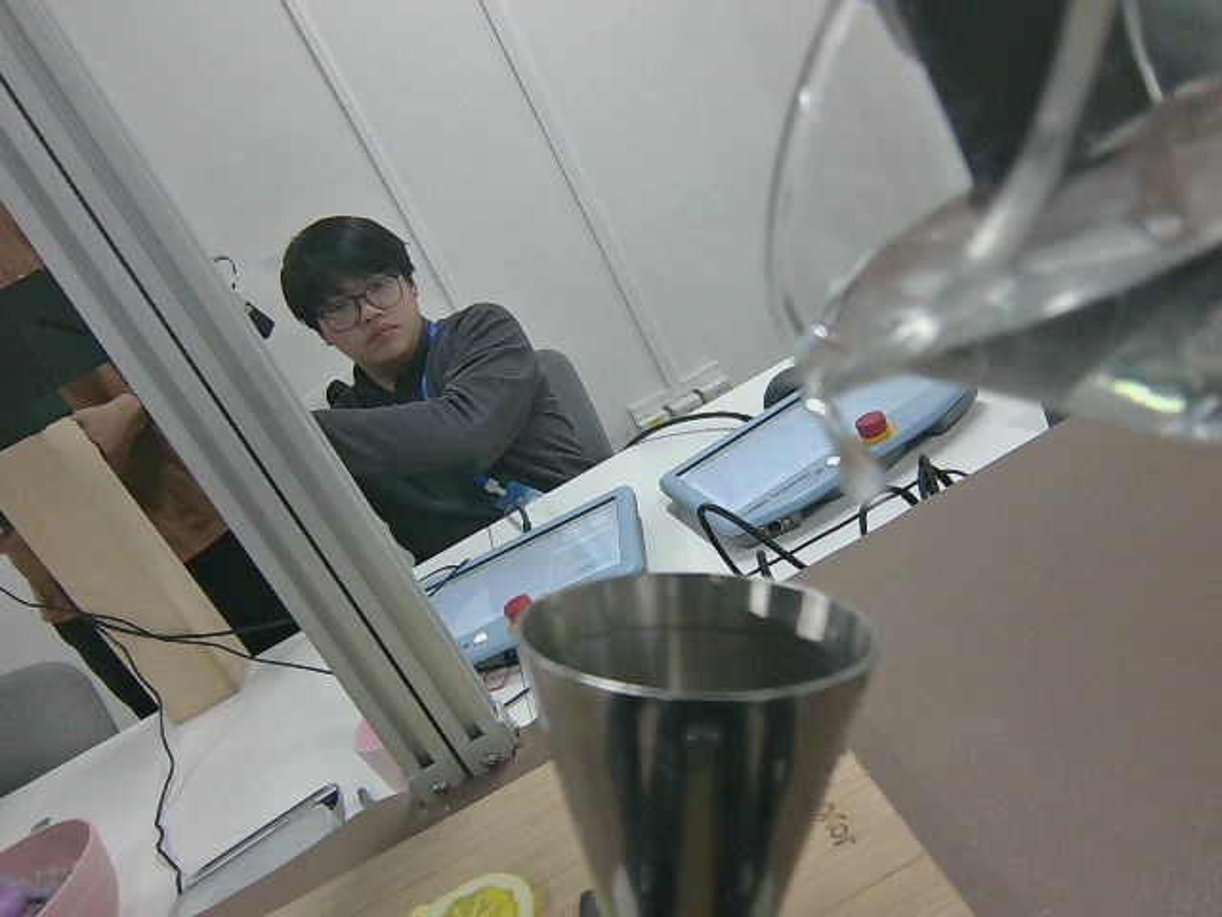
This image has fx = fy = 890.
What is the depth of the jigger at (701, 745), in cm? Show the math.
True size: about 4.8 cm
Edges: (548, 745), (844, 745)
Size in pixels = 844 - 548 = 296 px
Depth = focal length * true size / size in pixels = 890 * 4.8 / 296 = 14.4 cm
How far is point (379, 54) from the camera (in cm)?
214.5
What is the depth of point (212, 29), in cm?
206.3
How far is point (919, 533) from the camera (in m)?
0.544
